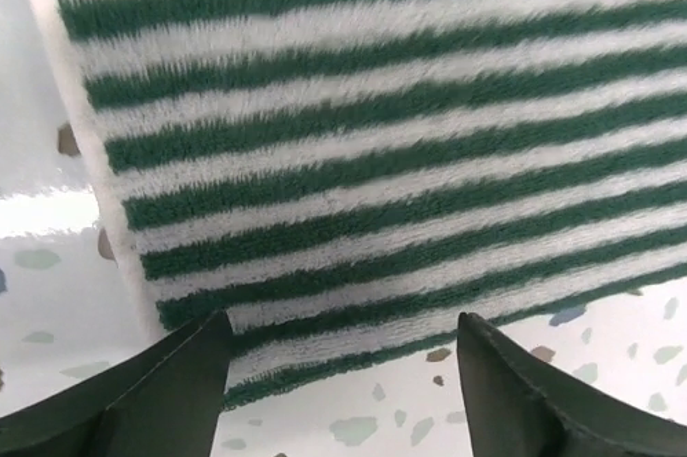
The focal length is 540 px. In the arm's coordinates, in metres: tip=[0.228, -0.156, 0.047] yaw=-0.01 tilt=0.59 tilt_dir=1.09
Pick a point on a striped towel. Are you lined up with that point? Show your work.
Striped towel: at (366, 120)
Where the gripper would land: (312, 270)
Gap right in the image ≈ 0.017 m
Gap up in the image ≈ 0.050 m
Image right, in the arm's axes = (cos(yaw), sin(yaw)) = (cos(-0.01), sin(-0.01)) = (1.000, -0.010)
Image up, in the arm's axes = (-sin(yaw), cos(yaw)) = (0.010, 1.000)
Move = gap right × image right + gap up × image up = 0.017 × (1.000, -0.010) + 0.050 × (0.010, 1.000) = (0.018, 0.050) m
Target = tip + move = (0.228, -0.156) + (0.018, 0.050) = (0.246, -0.106) m
Distance to move = √(0.018² + 0.050²) = 0.053 m
Lined up (within 0.02 m)? 0.053 ≥ 0.02, so no
